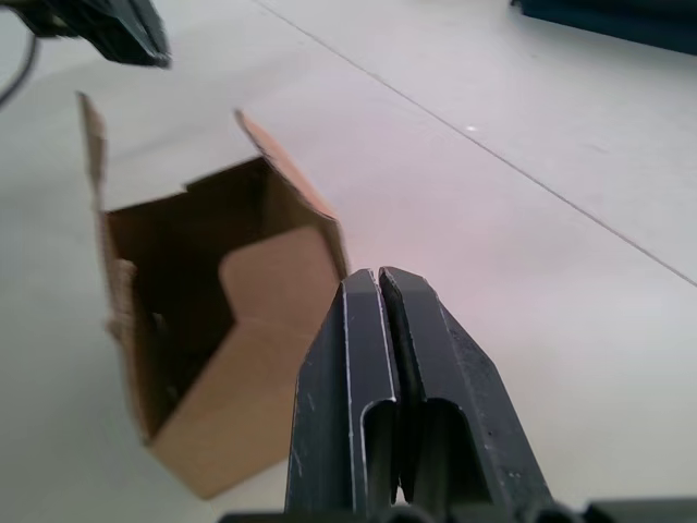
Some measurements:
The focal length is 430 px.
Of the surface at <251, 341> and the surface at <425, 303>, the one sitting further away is the surface at <251, 341>.
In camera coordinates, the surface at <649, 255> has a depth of 9.2 inches.
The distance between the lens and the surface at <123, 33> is 6.5 inches.
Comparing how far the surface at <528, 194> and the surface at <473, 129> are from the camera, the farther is the surface at <473, 129>.
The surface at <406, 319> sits 2.8 inches from the camera.
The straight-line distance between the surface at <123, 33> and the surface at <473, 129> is 9.3 inches.
